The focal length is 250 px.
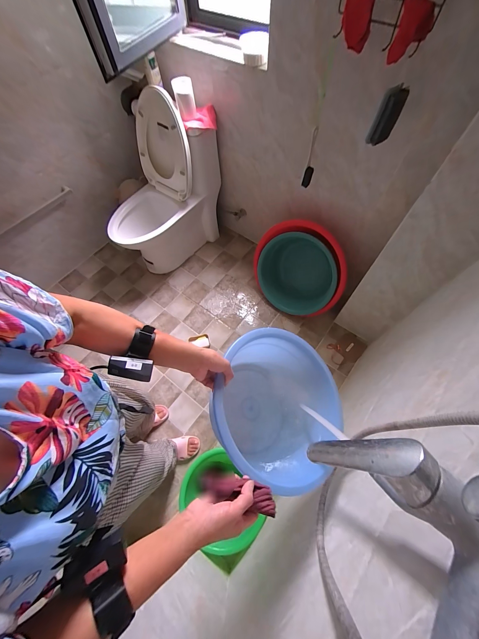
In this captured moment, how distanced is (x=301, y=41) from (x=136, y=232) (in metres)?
1.033

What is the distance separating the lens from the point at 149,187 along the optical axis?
4.887 feet

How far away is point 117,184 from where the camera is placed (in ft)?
5.146

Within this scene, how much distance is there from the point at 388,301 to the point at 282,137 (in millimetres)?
905

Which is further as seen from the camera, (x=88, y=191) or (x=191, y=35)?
(x=88, y=191)

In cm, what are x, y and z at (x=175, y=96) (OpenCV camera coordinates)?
(-28.9, -101.2, 112.1)

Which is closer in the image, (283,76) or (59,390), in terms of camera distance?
(59,390)

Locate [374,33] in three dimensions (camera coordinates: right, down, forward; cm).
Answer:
(34.0, -71.9, 62.1)

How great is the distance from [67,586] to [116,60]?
140.9cm

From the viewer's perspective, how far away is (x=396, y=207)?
1.017m

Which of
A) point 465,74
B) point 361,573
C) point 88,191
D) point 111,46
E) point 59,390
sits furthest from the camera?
point 88,191

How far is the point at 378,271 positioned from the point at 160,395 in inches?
47.64

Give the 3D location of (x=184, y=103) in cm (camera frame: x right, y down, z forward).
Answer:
(-25.1, -98.6, 112.7)

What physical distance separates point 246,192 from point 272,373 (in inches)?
48.45

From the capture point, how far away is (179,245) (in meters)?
1.662

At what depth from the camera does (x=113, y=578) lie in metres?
0.303

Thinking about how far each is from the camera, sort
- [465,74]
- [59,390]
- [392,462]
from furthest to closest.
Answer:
[465,74]
[59,390]
[392,462]

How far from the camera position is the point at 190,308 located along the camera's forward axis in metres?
1.578

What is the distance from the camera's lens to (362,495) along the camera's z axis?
478mm

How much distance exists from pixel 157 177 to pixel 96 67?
22.13 inches

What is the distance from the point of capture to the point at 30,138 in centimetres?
119.4

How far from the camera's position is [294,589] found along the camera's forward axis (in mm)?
488

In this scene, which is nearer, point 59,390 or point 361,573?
point 59,390
